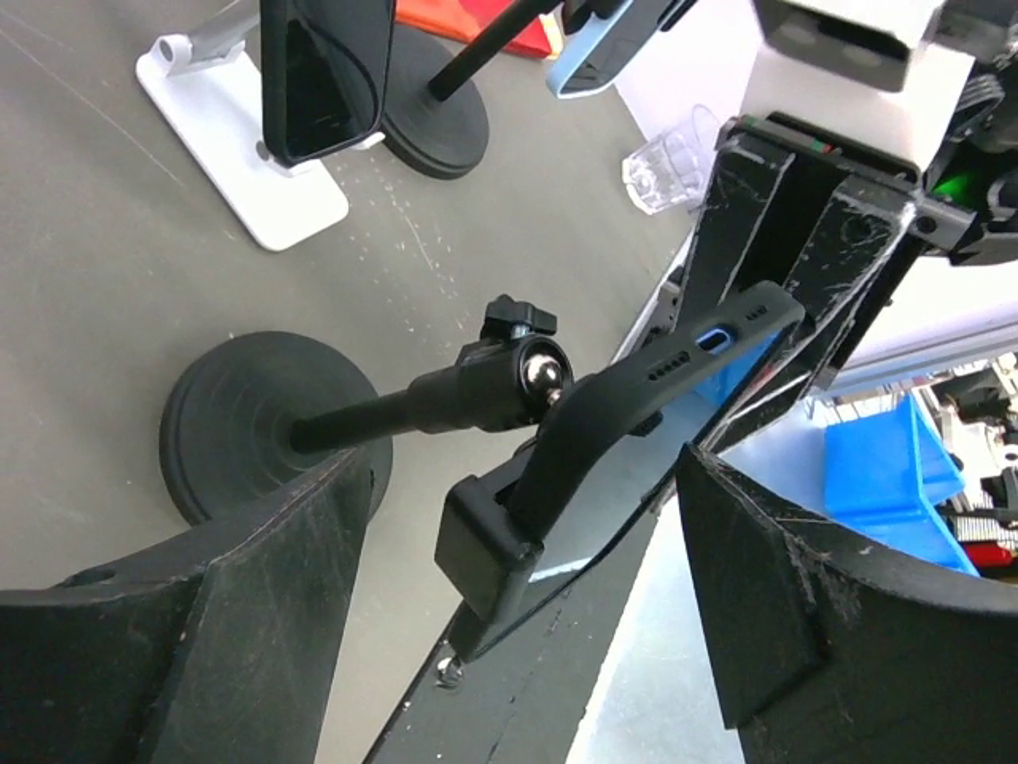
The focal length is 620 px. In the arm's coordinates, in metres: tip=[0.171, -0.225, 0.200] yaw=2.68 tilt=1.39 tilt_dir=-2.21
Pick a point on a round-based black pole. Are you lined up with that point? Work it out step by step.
Round-based black pole: pixel (234, 406)
Where the gripper would land if lowered straight down: (234, 559)
Offset right in the picture ≈ -0.018 m
Offset up in the picture ≈ 0.064 m
Picture right, in the arm's axes = (cos(yaw), sin(yaw)) = (cos(2.68), sin(2.68)) = (-0.895, 0.445)
Picture up, in the arm's axes = (-sin(yaw), cos(yaw)) = (-0.445, -0.895)
Move = offset right × picture right + offset up × picture up = -0.018 × (-0.895, 0.445) + 0.064 × (-0.445, -0.895) = (-0.012, -0.065) m
Target = tip + move = (0.171, -0.225) + (-0.012, -0.065) = (0.159, -0.290) m
Distance to move = √((-0.012)² + (-0.065)²) = 0.066 m
Lined up (within 0.02 m)? 0.066 ≥ 0.02, so no
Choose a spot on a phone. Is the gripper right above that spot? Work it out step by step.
Phone: pixel (323, 46)
Where the gripper would land if lowered straight down: (234, 559)
Offset right in the picture ≈ -0.041 m, ignoring height (the point only appears right of the landing spot because of the viewpoint)
Offset up in the picture ≈ 0.194 m
Picture right, in the arm's axes = (cos(yaw), sin(yaw)) = (cos(2.68), sin(2.68)) = (-0.895, 0.445)
Picture up, in the arm's axes = (-sin(yaw), cos(yaw)) = (-0.445, -0.895)
Move = offset right × picture right + offset up × picture up = -0.041 × (-0.895, 0.445) + 0.194 × (-0.445, -0.895) = (-0.050, -0.192) m
Target = tip + move = (0.171, -0.225) + (-0.050, -0.192) = (0.121, -0.417) m
Distance to move = √((-0.050)² + (-0.192)²) = 0.198 m
Lined up (within 0.02 m)? 0.198 ≥ 0.02, so no
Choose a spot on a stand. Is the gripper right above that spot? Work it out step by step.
Stand: pixel (199, 78)
Where the gripper would land if lowered straight down: (234, 559)
Offset right in the picture ≈ -0.072 m
Offset up in the picture ≈ 0.230 m
Picture right, in the arm's axes = (cos(yaw), sin(yaw)) = (cos(2.68), sin(2.68)) = (-0.895, 0.445)
Picture up, in the arm's axes = (-sin(yaw), cos(yaw)) = (-0.445, -0.895)
Move = offset right × picture right + offset up × picture up = -0.072 × (-0.895, 0.445) + 0.230 × (-0.445, -0.895) = (-0.038, -0.238) m
Target = tip + move = (0.171, -0.225) + (-0.038, -0.238) = (0.133, -0.463) m
Distance to move = √((-0.038)² + (-0.238)²) = 0.241 m
Lined up (within 0.02 m)? 0.241 ≥ 0.02, so no
